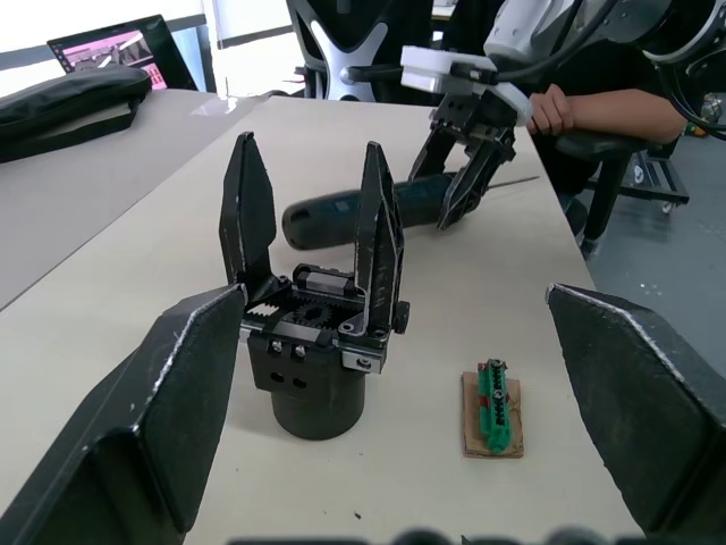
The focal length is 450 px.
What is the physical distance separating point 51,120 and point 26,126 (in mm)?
31

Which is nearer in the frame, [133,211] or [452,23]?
[133,211]

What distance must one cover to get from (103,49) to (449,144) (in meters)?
0.842

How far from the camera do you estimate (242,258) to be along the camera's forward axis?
17.4 centimetres

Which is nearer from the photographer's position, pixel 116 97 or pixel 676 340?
pixel 676 340

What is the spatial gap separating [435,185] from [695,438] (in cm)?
29.8

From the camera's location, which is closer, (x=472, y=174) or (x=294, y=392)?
(x=294, y=392)

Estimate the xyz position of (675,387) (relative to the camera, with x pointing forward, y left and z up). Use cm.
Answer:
(6.3, -4.5, -1.7)

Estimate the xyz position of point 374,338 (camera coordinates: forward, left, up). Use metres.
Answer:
(0.180, -0.005, -0.027)

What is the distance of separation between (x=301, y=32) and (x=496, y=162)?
1.301 meters

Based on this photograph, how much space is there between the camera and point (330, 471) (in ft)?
0.679

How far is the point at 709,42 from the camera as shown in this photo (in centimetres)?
30.5

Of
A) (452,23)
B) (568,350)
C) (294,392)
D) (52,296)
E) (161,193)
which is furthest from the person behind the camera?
(452,23)

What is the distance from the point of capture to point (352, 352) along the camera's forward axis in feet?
0.593

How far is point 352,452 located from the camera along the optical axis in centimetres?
21.5

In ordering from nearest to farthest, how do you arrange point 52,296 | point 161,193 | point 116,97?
1. point 52,296
2. point 161,193
3. point 116,97

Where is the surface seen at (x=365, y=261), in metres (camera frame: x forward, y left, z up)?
(0.165, -0.001, 0.004)

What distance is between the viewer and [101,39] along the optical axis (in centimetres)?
87.4

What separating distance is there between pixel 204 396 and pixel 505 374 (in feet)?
0.695

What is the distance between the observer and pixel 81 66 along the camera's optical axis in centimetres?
83.2

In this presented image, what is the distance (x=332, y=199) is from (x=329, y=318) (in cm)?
12.9

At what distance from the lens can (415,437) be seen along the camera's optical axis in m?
0.222

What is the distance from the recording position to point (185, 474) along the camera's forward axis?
0.224ft
